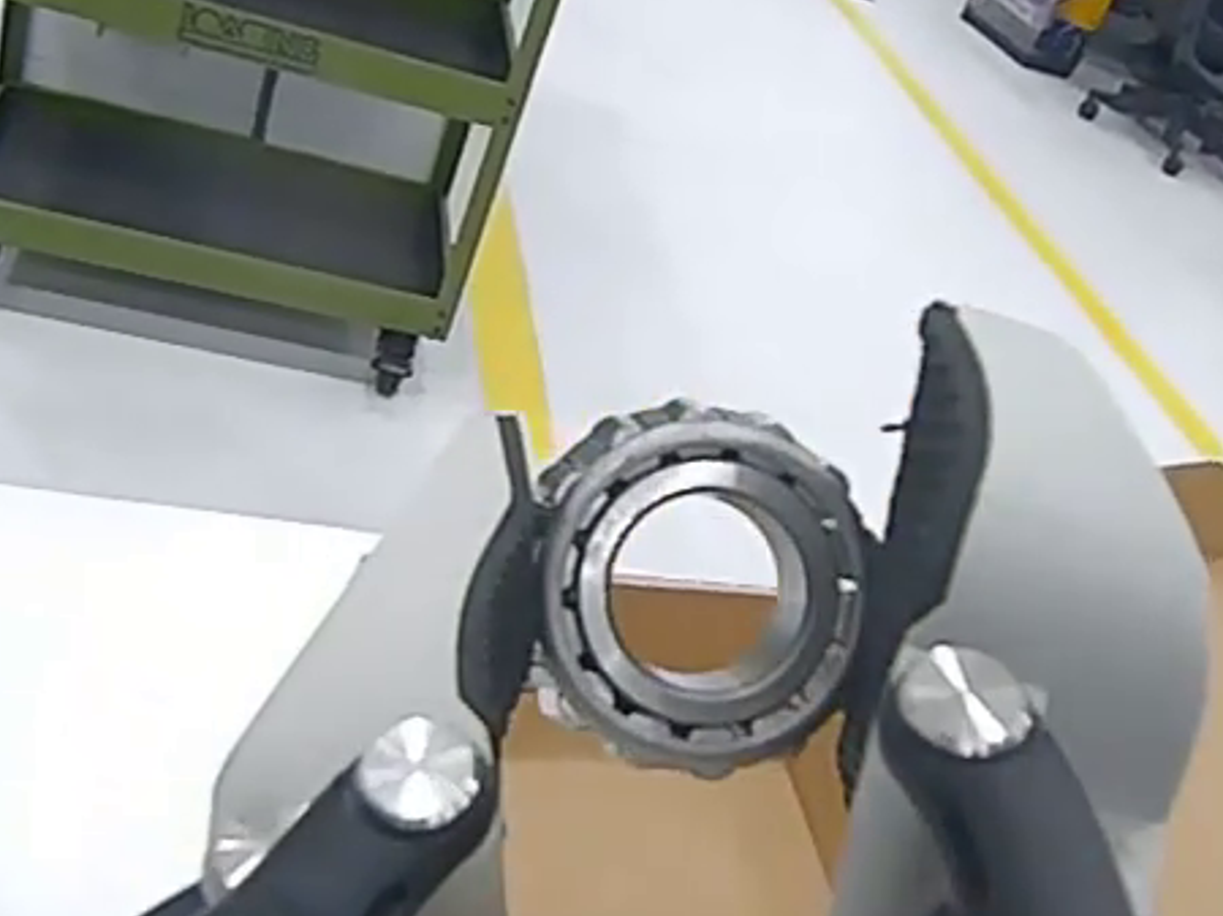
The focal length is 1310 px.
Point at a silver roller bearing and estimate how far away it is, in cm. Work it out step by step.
Position in the image: (707, 718)
Edge pixels: (703, 409), (703, 773)
Size in pixels = 773 - 409 = 364 px
True size ≈ 3.4 cm
Depth = focal length * true size / size in pixels = 1310 * 3.4 / 364 = 12.2 cm
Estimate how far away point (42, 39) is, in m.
1.708
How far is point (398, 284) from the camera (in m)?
1.640
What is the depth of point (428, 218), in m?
1.767
